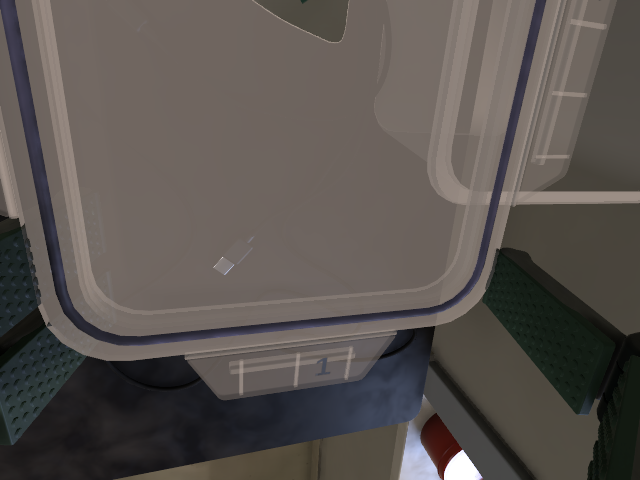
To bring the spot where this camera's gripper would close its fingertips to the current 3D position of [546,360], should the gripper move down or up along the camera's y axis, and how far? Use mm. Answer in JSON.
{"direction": "down", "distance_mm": 28}

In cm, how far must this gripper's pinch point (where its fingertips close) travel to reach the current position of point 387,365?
26.3

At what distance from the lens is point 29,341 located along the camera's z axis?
0.126 m

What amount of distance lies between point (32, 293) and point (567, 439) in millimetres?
455

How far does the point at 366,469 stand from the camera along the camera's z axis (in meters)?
0.928

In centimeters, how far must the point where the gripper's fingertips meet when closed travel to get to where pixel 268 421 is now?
26.8

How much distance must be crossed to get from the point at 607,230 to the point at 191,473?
4.504 ft

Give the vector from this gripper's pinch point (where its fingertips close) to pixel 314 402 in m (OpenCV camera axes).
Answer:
(0.002, 0.144, 0.218)

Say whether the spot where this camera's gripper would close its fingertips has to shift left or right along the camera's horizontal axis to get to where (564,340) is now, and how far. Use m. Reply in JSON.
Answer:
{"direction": "right", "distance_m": 0.084}

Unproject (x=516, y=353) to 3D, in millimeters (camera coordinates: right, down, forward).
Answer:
(216, 125, 451)

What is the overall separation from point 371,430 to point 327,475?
501 millimetres

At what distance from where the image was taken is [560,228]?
15.18 inches

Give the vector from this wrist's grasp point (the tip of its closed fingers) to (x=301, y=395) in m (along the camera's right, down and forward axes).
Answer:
(-0.010, 0.134, 0.211)

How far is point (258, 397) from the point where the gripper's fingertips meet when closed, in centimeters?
24.2

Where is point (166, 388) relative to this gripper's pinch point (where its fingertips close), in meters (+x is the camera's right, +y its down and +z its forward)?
(-0.119, 0.111, 0.163)

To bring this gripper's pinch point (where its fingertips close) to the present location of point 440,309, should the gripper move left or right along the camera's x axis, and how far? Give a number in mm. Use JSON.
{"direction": "right", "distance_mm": 58}

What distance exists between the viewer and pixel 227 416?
1.217 ft

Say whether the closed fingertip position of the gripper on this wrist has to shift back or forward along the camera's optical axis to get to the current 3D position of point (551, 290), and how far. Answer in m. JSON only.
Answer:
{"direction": "back", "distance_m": 0.035}

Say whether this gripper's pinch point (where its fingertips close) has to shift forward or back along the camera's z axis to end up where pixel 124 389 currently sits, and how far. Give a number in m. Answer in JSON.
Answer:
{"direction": "forward", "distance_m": 0.157}

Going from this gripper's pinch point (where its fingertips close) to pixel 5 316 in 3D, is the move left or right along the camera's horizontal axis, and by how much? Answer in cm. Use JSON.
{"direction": "left", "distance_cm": 8.1}
